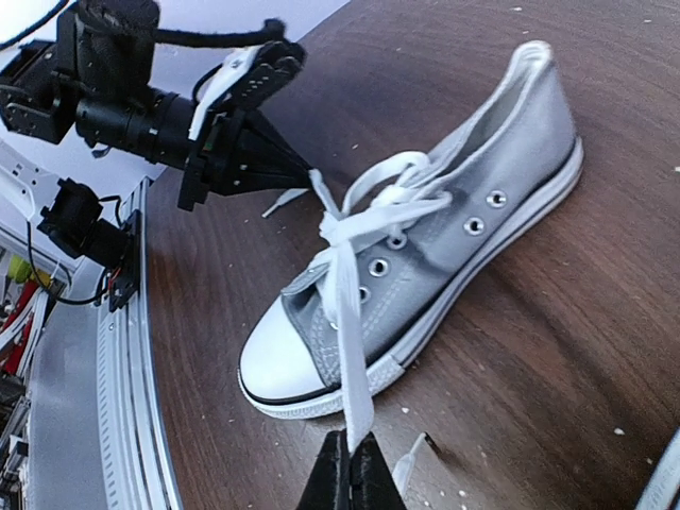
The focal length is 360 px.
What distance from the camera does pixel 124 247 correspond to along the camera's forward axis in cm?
46.0

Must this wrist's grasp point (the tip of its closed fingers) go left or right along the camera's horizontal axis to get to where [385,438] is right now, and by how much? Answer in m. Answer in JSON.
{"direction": "right", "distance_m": 0.020}

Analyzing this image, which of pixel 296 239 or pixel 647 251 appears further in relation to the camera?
pixel 296 239

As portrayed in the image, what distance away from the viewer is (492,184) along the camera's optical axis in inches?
6.56

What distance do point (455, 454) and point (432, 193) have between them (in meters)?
0.126

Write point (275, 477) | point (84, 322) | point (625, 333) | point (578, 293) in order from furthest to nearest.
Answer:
point (84, 322) → point (275, 477) → point (578, 293) → point (625, 333)

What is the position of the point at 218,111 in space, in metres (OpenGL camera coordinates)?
(-0.093, 0.104, -0.240)

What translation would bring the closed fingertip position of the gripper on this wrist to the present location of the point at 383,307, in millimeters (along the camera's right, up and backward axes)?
(16, 28, -77)

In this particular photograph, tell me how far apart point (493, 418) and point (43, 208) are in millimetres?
505

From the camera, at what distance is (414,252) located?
0.555ft

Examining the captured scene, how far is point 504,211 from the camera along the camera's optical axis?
170mm

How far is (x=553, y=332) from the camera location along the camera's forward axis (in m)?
0.155

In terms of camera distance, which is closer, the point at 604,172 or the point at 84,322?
the point at 604,172

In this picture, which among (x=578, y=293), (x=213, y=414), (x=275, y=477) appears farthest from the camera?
(x=213, y=414)

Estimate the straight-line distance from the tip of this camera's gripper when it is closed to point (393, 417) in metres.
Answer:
0.095

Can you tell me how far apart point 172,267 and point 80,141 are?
1.307ft

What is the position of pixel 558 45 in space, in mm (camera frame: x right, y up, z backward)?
(184, 179, -238)

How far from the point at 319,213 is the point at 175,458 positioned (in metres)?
0.240

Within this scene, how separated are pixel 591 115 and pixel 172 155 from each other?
0.306 m

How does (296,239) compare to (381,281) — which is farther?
(296,239)

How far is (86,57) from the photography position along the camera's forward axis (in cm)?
16.6

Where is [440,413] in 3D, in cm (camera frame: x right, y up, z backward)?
(4.8, -8.2, -16.6)

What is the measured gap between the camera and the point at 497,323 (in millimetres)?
173

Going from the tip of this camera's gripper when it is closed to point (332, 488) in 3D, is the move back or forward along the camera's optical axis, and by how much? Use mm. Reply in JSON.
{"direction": "back", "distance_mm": 28}

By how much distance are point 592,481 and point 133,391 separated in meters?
0.395

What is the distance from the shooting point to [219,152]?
0.780 feet

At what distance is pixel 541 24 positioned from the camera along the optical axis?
260mm
